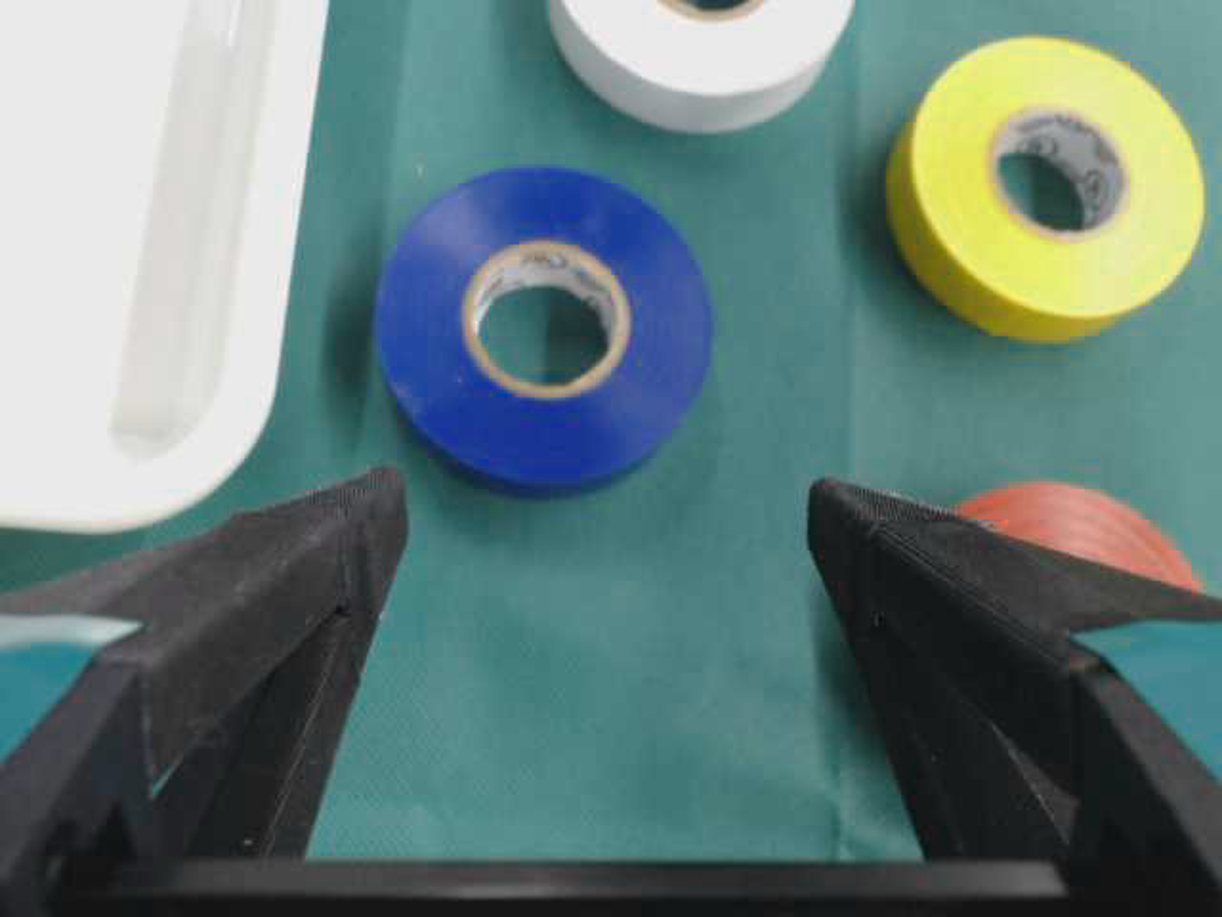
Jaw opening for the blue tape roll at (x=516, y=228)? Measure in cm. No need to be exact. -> 7
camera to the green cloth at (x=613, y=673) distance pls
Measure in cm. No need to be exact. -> 27
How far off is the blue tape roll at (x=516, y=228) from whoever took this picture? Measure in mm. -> 273
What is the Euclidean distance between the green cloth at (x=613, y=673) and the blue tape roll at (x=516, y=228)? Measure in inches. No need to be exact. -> 4
